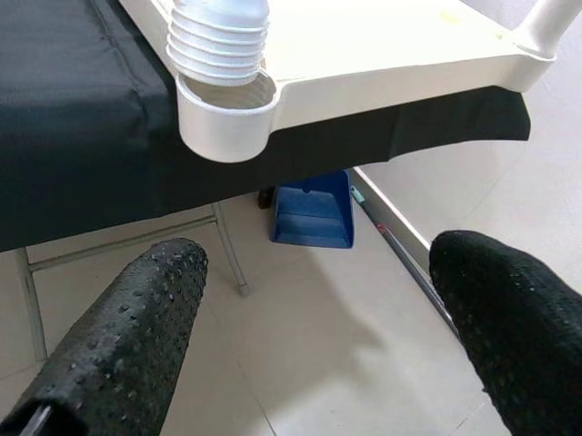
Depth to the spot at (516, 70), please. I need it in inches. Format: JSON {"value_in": 15.2}
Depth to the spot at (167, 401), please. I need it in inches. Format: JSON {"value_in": 2.8}
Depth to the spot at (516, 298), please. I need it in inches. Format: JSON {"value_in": 2.7}
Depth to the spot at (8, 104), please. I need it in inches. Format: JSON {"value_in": 7.2}
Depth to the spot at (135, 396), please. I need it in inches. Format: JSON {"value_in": 2.3}
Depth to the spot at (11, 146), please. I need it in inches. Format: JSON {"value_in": 7.4}
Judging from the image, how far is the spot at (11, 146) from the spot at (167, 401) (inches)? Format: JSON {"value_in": 7.1}
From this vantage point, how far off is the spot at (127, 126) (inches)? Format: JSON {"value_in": 8.3}
